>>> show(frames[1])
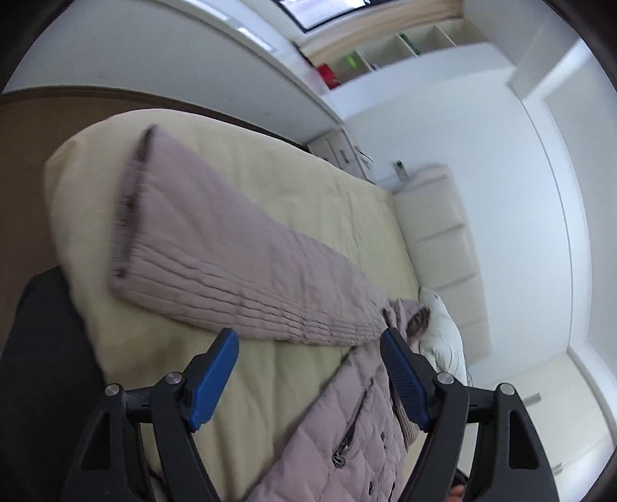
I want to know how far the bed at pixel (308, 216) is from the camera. The bed at pixel (308, 216) sits about 0.39 m away.
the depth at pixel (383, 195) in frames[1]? 1.76 m.
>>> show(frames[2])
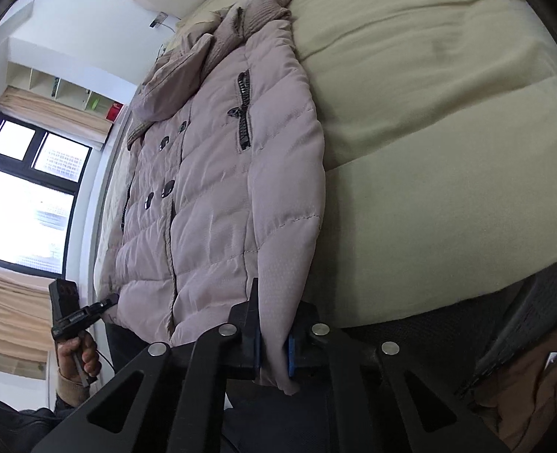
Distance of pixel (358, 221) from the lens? That's 0.14 m.
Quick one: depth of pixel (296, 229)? Somewhere near 0.12 m.
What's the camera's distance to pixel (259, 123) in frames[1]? Approximately 1.36 m.
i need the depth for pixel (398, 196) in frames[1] About 1.98 m.
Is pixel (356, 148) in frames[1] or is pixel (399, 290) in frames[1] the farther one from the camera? The farther one is pixel (356, 148) in frames[1].
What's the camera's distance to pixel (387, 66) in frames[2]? Roughly 0.14 m.
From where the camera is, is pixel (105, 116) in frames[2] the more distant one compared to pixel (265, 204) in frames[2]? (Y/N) Y
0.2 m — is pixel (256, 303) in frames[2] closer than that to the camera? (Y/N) Y
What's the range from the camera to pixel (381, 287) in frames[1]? Close to 0.73 m.
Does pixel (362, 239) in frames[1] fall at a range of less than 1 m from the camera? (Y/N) Y
